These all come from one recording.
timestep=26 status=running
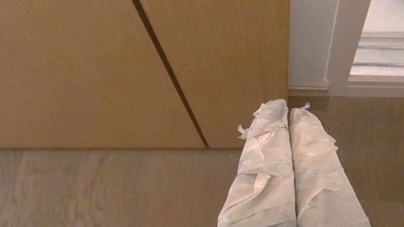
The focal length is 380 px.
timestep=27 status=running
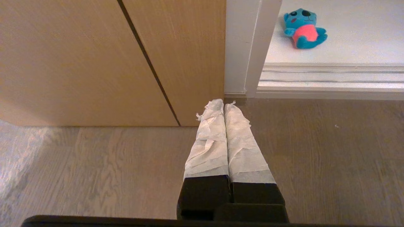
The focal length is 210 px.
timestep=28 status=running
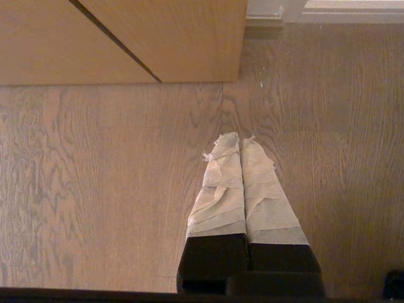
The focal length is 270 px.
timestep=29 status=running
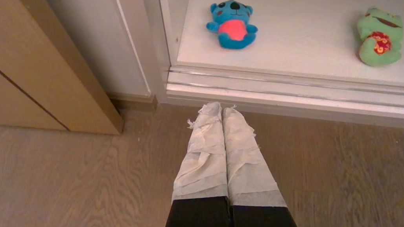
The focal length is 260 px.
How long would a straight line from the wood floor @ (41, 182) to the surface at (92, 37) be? 17.8 inches
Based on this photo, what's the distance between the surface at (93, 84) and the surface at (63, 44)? 5.5 inches
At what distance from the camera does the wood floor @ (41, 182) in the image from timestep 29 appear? 27.9 inches
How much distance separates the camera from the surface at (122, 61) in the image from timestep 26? 20.0 inches
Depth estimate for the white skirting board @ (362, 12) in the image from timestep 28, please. 20.9 inches
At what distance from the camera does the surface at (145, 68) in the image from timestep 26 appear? 20.5 inches
